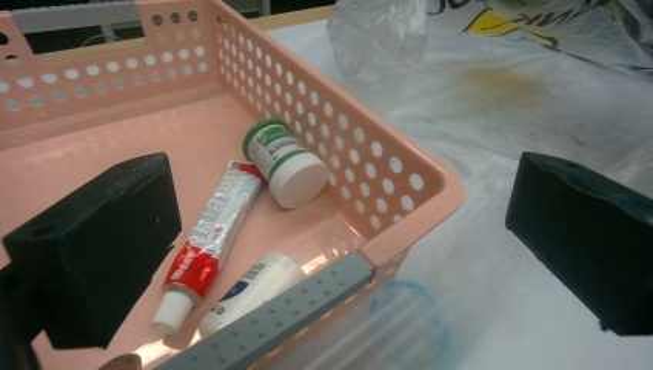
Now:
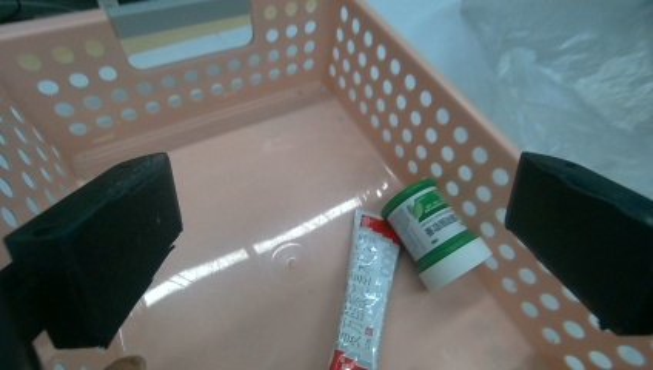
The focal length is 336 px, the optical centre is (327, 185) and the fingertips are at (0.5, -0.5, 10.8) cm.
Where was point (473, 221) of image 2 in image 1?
[314, 147]
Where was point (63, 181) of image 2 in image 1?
out of view
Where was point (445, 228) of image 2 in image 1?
[283, 148]
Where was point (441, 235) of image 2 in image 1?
[279, 152]
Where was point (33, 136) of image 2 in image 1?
out of view
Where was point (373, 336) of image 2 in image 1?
[221, 232]
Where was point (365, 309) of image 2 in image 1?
[219, 216]
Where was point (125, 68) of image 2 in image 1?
[29, 57]
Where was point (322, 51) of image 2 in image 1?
[212, 56]
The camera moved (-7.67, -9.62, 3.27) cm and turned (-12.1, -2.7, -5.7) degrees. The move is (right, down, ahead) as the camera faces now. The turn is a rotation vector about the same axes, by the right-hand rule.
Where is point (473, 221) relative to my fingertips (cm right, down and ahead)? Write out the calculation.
In image 1: (314, 147)
Lens distortion: small
Without the rotation = (314, 147) rotated by (12.1, 2.7, 5.7) degrees = (337, 72)
Parallax in y = 72 − 221 = -149 px
Pixels from centre = 72 − 185 = -113 px
Depth = (focal length × move down − pixels from centre × move ahead) ÷ parallax = (336 × (-9.62) − (-113) × 3.27) ÷ (-149) = (-3232.32 − (-369.51)) ÷ (-149) = -2862.81 ÷ (-149) = 19.2 cm
Right of the camera = (x − centre x) × depth ÷ focal length = (473 − 327) × 19.2 ÷ 336 = 8.3 cm
Down from the camera = (y − centre y) × depth ÷ focal length = (221 − 185) × 19.2 ÷ 336 = 2.1 cm
Offset = (right, down, depth) − fingertips = (8.3, 2.1, 19.2) − (0.5, -0.5, 10.8) = (7.8, 2.6, 8.4) cm
Would the fingertips close on that exact spot? no
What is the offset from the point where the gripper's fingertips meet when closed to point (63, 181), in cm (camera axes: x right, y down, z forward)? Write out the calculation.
In image 1: out of view, so can't triangulate
Depth by eye ≈ 19.1 cm
Right of the camera ≈ -15.2 cm
Down from the camera ≈ -0.3 cm
Offset = (right, down, depth) − fingertips = (-15.2, -0.3, 19.1) − (0.5, -0.5, 10.8) = (-15.7, 0.2, 8.3) cm
Would the fingertips close on that exact spot? no
